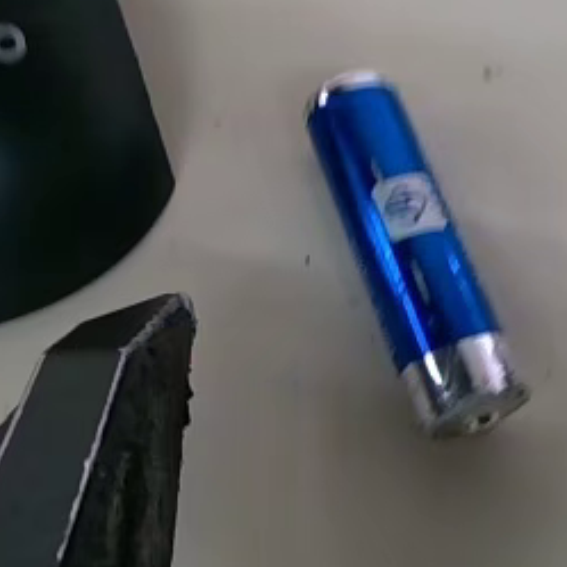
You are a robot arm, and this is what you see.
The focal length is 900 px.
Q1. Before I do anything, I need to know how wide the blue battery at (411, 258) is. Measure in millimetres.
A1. Probably around 13 mm.

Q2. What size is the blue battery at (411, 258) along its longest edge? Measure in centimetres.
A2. Estimated 5.1 cm.

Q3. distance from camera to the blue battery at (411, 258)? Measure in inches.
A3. Depth: 4.4 in.

